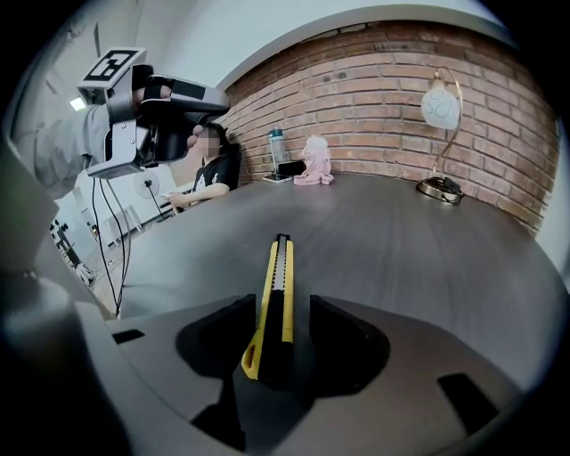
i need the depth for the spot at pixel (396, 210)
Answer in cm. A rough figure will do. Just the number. 23
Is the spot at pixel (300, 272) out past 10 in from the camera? no
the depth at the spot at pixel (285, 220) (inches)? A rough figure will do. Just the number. 10
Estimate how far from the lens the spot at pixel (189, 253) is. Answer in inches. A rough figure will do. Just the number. 8
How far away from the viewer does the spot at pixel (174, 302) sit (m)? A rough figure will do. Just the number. 0.12
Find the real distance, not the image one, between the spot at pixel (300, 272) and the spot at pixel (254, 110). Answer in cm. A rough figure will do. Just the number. 97
